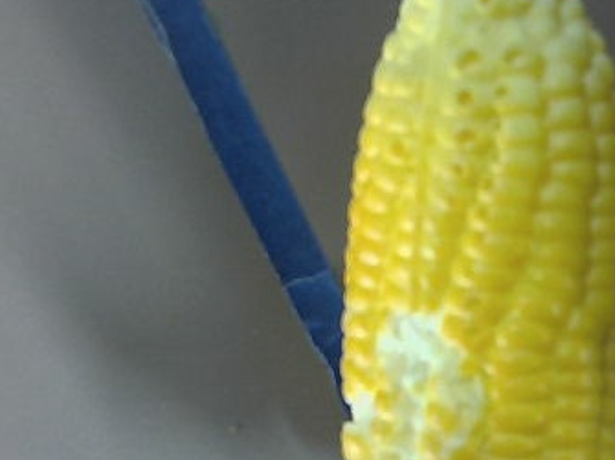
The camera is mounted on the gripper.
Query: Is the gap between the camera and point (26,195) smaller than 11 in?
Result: yes
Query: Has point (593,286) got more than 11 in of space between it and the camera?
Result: no
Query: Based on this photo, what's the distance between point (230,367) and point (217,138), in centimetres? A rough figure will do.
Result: 5 cm
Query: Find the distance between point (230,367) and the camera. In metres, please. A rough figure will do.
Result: 0.18 m
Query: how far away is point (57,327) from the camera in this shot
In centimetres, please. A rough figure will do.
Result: 19 cm
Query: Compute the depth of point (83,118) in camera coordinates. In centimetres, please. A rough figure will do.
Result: 18 cm
